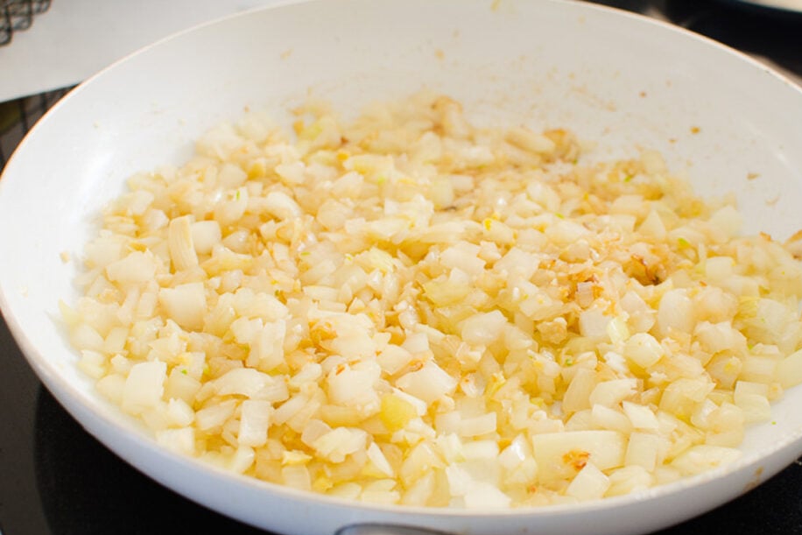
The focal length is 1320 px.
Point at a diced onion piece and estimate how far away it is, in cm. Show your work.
Pixel: (576, 451)
Opposite edges: (533, 455), (625, 446)
Apparent span = √((625 - 533)² + (455 - 446)²) = 92 px
Physical span ≈ 2.5 cm
Depth = focal length · physical span / apparent span = 1320 · 2.5 / 92 = 35.9 cm
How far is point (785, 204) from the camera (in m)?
0.441
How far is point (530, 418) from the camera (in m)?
0.371
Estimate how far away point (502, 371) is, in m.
0.393
